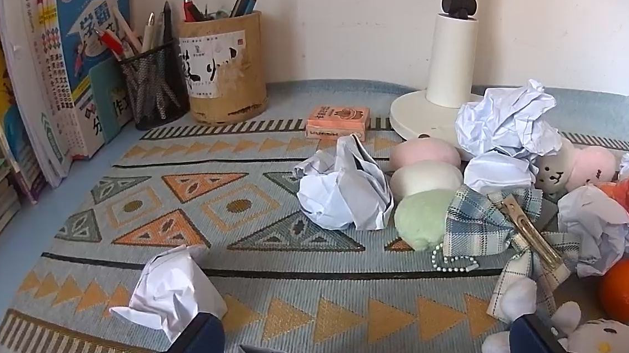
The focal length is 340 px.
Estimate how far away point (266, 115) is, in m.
0.367
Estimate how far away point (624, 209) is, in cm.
15.7
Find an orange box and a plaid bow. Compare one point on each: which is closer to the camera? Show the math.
Orange box: at (329, 121), depth ≈ 30.9 cm
Plaid bow: at (478, 228), depth ≈ 17.6 cm
Depths: 17.6 < 30.9
Closer to the camera: plaid bow
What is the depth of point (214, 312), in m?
0.154
